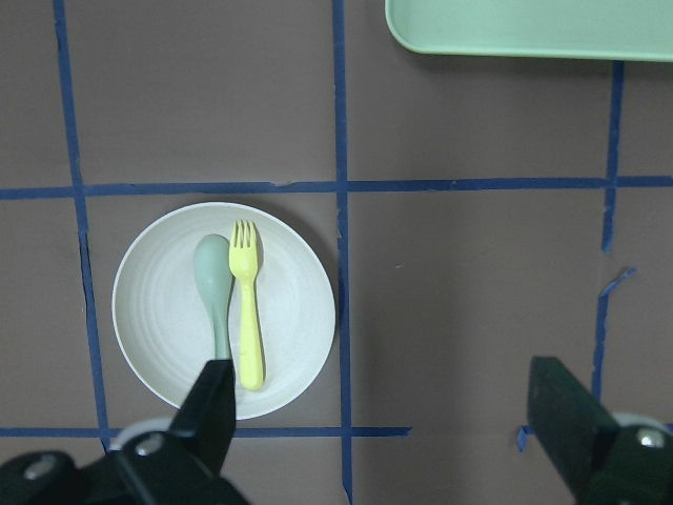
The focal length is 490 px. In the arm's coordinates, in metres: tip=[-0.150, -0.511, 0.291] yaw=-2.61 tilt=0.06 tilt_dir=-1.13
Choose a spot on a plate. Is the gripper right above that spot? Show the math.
Plate: at (159, 305)
Going straight down, the gripper lands at: (363, 246)
Offset right in the image ≈ -0.189 m
Offset up in the image ≈ -0.053 m
Image right, in the arm's axes = (cos(yaw), sin(yaw)) = (cos(-2.61), sin(-2.61)) = (-0.862, -0.507)
Image up, in the arm's axes = (-sin(yaw), cos(yaw)) = (0.507, -0.862)
Move = offset right × image right + offset up × image up = -0.189 × (-0.862, -0.507) + (-0.053) × (0.507, -0.862) = (0.136, 0.142) m
New position = tip + move = (-0.150, -0.511) + (0.136, 0.142) = (-0.014, -0.369) m
Distance to move = √(0.136² + 0.142²) = 0.197 m
Lined up (within 0.02 m)? 0.197 ≥ 0.02, so no
